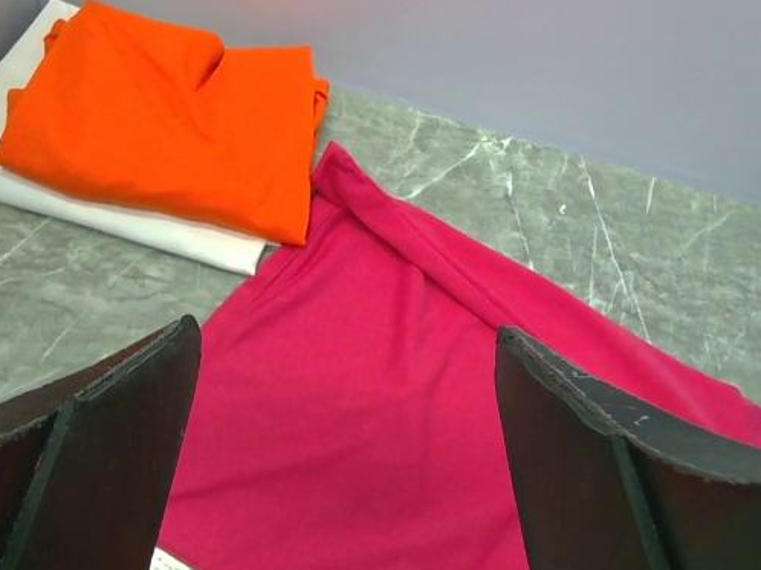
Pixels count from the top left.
Operator: Give me the width of the orange t-shirt at pixel (138,113), please.
Robot: 225 millimeters
Operator: What's farther from the viewpoint: the orange t-shirt at pixel (138,113) or the pinkish cloth at pixel (343,495)?
Robot: the orange t-shirt
